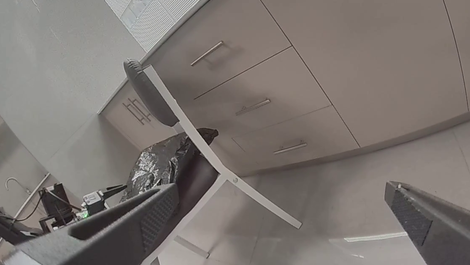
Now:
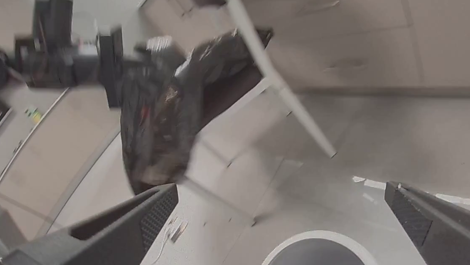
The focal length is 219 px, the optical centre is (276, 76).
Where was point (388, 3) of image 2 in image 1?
[309, 92]
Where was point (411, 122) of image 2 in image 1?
[361, 179]
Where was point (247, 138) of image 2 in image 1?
[220, 227]
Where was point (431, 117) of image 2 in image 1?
[376, 170]
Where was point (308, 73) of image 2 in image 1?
[261, 158]
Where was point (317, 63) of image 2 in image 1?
[267, 148]
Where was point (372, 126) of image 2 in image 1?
[328, 191]
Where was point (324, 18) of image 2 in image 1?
[262, 112]
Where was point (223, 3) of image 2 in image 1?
[174, 122]
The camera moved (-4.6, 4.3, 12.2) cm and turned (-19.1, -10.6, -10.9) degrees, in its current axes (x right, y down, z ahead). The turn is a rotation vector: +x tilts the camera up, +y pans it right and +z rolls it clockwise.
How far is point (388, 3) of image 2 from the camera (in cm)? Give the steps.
In image 1: (309, 92)
Lens distortion: too large to triangulate
Depth ≈ 47.2 cm
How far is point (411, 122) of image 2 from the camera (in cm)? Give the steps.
In image 1: (361, 179)
Lens distortion: too large to triangulate
Depth ≈ 64.3 cm
